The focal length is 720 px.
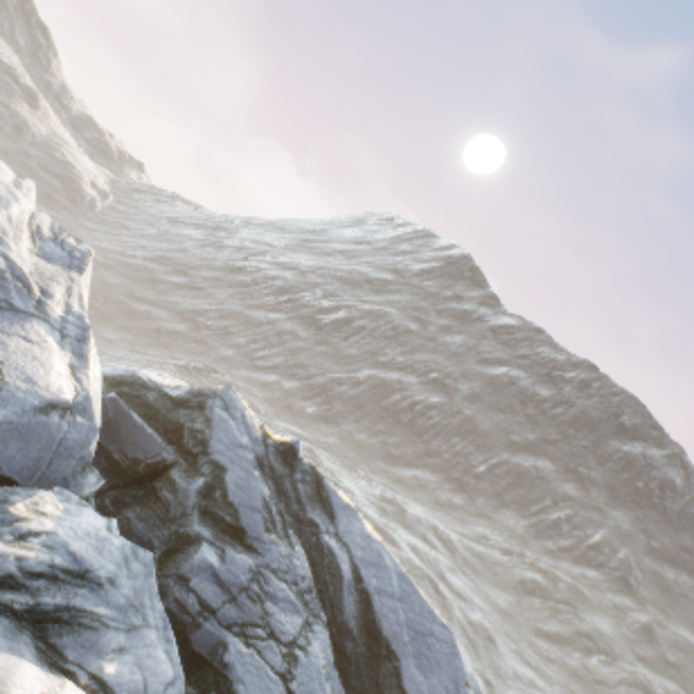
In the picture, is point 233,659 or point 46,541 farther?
point 233,659

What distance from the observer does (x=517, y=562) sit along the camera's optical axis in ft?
244

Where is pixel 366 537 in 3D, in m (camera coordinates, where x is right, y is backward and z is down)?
(0.32, -22.67, 5.66)

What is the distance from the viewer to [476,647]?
49.0 m

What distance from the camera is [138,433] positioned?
20070mm

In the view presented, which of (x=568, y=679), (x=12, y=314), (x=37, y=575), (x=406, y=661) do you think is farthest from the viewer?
(x=568, y=679)

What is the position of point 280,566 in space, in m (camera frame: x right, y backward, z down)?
(-1.93, -19.39, 5.73)

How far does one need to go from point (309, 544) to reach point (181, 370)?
5563cm

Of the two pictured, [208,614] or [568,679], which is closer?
[208,614]

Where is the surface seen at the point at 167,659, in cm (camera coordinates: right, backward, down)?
(-350, -1366, 590)

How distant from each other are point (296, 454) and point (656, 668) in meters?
63.1

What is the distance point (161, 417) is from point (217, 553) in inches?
225

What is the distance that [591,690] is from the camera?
6038 cm

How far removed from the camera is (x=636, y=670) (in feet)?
220

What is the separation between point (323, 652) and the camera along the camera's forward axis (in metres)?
18.5

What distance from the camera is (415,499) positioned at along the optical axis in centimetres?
7910

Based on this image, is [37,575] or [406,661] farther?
[406,661]

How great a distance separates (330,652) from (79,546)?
7.73 m

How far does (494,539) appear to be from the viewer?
78.5m

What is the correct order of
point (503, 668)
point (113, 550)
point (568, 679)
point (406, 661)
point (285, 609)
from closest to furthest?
1. point (113, 550)
2. point (285, 609)
3. point (406, 661)
4. point (503, 668)
5. point (568, 679)

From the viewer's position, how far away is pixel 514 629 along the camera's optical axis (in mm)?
61758

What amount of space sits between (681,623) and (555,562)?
14.3m

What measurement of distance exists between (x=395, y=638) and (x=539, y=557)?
63.5 metres
